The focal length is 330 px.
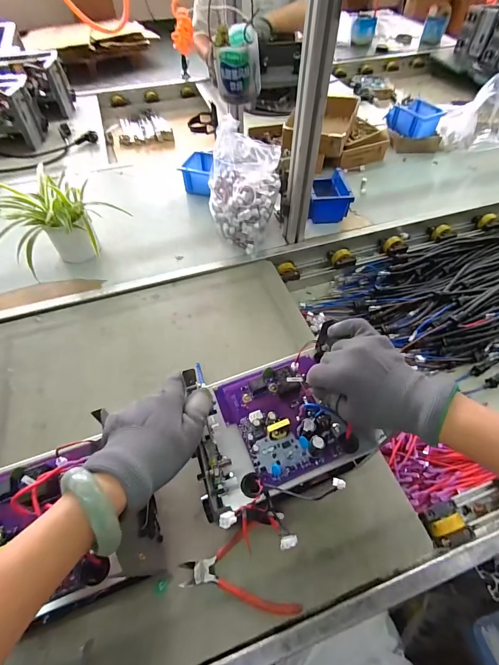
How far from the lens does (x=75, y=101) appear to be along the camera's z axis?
123.8 centimetres

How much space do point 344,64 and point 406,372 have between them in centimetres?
180.1

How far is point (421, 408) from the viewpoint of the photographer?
0.292 meters

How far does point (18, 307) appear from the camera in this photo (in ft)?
2.154

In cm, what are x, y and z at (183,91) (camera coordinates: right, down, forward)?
(-28.1, -102.3, 138.4)

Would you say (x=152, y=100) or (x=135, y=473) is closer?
(x=135, y=473)

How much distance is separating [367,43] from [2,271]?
202.2 cm

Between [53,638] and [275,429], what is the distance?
1.170ft

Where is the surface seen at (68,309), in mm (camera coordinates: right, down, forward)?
(-373, -48, 675)

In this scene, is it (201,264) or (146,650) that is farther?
(201,264)

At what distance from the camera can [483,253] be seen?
0.831 meters

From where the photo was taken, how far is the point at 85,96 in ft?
4.274

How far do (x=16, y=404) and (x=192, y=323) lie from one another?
1.073ft

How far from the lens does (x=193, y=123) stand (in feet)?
3.126

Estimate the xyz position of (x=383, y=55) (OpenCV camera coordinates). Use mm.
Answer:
(669, -1382, 1626)

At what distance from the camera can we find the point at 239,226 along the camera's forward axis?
27.70 inches

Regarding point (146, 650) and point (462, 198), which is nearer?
point (146, 650)

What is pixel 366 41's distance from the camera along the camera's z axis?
1.667m

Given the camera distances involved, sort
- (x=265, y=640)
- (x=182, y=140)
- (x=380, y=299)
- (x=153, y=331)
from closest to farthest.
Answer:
(x=265, y=640)
(x=153, y=331)
(x=380, y=299)
(x=182, y=140)

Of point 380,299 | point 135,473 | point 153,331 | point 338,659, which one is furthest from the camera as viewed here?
point 380,299

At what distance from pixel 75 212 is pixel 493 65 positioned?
1.911 metres

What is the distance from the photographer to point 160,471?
272 mm

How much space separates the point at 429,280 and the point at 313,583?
0.680 meters
